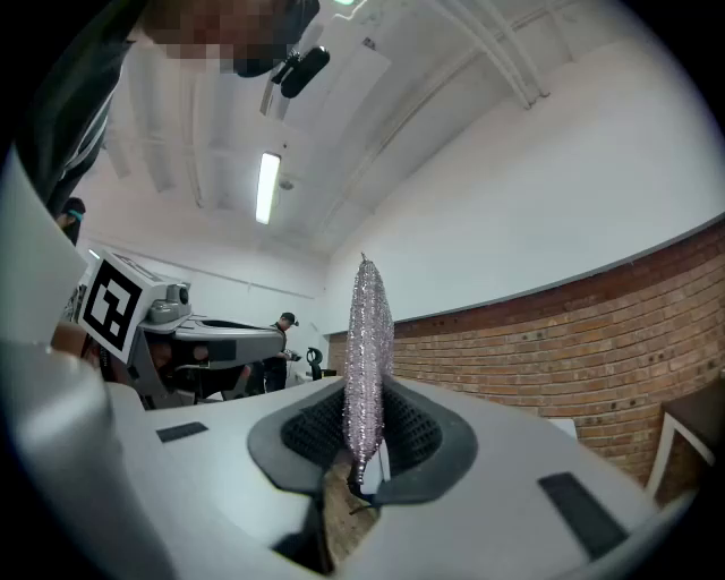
What's the z-distance of point (331,163) from the camera? Use meters. A rough figure will do.

about 1.9 m

Need depth of point (472,293) from the camera. Use meters. A rough figure will do.

about 1.0 m

Please estimate how far point (286,406) lies from point (212,221). Use meters. A rough figure will do.

about 4.2 m

